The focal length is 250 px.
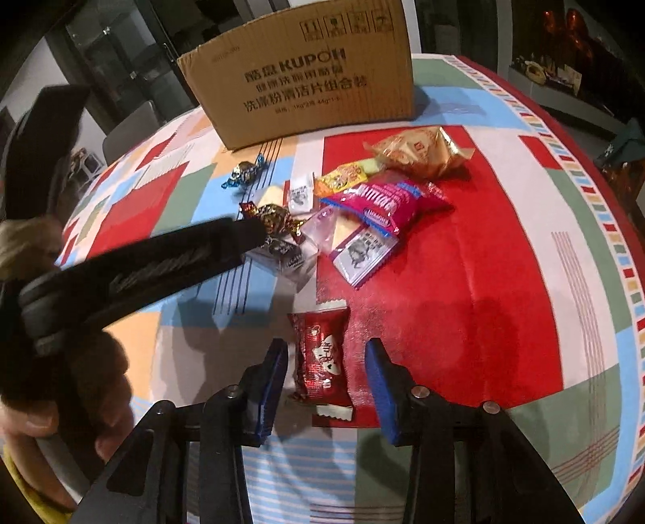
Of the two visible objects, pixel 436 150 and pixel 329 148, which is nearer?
pixel 436 150

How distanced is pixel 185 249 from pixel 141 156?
66.1 cm

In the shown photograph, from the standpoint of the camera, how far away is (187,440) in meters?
0.062

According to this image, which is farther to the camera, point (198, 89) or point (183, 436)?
point (198, 89)

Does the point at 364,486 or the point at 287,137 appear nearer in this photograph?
the point at 364,486

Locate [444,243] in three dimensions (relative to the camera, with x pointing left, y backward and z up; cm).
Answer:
(-7.8, -15.1, 2.3)

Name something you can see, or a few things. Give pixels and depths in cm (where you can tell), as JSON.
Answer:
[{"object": "clear cake packet", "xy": [355, 246]}, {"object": "red packet", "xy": [323, 359], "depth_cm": 11.8}, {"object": "cardboard box", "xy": [306, 77], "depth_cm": 18.5}, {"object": "golden packet", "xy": [419, 153], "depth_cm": 14.8}, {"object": "pink packet", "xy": [395, 202], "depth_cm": 13.5}]

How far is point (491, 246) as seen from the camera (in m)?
0.141

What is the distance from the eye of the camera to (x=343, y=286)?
154 millimetres

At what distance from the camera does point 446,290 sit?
13.7 centimetres

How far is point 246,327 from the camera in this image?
0.158 m

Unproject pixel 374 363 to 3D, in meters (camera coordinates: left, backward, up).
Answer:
(-0.020, -0.097, -0.035)

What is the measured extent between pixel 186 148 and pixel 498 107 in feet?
1.645

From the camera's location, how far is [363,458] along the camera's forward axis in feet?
0.346

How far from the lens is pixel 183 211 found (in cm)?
24.4

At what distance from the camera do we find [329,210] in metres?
0.172

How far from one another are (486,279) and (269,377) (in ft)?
0.442

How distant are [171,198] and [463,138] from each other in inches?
13.97
